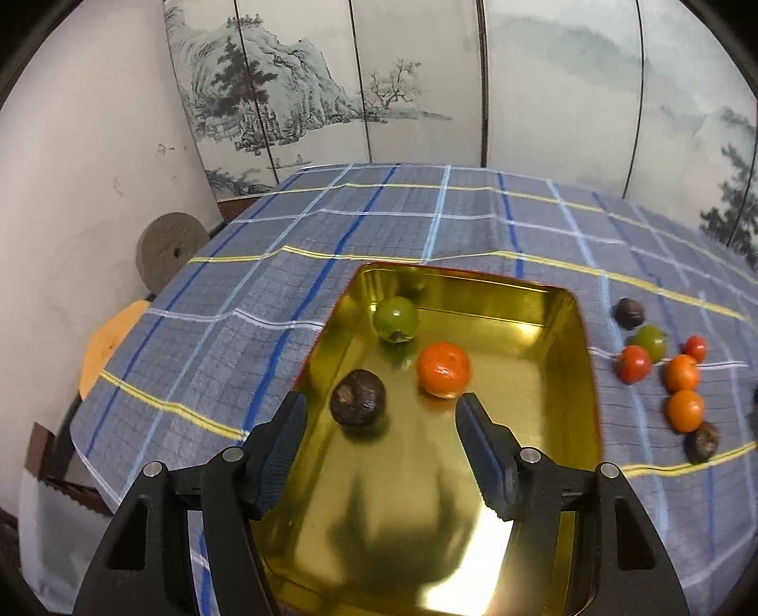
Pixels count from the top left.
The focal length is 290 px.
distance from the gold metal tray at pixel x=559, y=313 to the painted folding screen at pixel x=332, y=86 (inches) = 45.6
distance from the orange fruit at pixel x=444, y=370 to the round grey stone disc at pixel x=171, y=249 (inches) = 61.5
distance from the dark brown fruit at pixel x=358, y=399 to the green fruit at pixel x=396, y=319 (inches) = 2.7
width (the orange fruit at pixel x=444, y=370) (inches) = 1.5
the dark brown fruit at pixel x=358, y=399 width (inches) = 1.5
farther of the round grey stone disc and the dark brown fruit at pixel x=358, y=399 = round grey stone disc
